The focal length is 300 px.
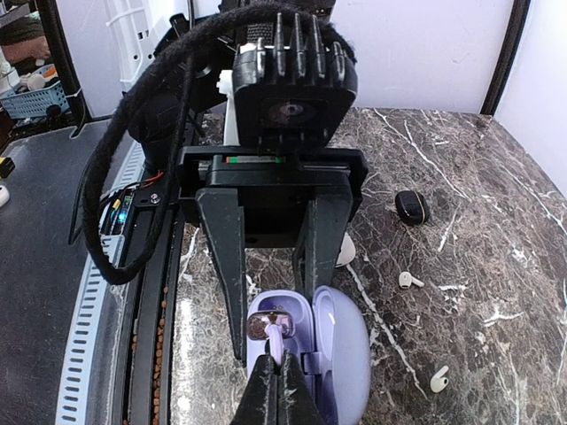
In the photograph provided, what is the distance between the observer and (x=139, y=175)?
0.442m

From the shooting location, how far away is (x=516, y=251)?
0.340 m

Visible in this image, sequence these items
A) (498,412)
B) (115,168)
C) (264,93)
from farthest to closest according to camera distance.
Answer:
(115,168), (498,412), (264,93)

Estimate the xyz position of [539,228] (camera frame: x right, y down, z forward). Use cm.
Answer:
(43.3, 2.5, 36.5)

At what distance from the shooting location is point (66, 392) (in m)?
0.223

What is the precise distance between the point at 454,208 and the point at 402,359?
24.8 cm

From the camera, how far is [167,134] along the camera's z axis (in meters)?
0.399

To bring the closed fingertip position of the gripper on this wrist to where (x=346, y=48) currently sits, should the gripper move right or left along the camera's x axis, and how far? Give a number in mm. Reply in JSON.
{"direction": "right", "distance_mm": 22}

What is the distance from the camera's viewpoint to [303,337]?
11.4 cm

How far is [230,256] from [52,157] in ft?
1.900

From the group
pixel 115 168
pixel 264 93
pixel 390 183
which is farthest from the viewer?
pixel 115 168

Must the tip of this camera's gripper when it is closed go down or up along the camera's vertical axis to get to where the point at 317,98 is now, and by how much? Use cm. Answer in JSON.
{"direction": "up", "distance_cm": 8.4}

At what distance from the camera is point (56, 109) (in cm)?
58.2

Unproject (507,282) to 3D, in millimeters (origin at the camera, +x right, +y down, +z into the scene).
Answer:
(302, 90, 308)

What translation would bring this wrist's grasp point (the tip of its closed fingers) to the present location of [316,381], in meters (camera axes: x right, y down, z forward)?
(0.016, 0.016, 0.016)

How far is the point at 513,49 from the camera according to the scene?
0.505 metres

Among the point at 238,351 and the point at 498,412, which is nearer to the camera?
the point at 238,351

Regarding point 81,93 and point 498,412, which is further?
point 81,93

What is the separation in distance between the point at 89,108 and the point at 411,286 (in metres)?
0.708

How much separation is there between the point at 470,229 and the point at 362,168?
317 millimetres

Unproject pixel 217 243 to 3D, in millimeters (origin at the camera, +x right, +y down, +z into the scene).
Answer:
(-25, 13, 131)

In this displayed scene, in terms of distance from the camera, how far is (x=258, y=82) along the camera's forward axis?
0.238 ft

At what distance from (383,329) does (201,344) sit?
7.25 inches

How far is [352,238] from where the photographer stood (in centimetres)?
36.3

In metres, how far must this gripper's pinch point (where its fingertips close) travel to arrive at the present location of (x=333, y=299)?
0.033

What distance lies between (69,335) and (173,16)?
33.4 centimetres
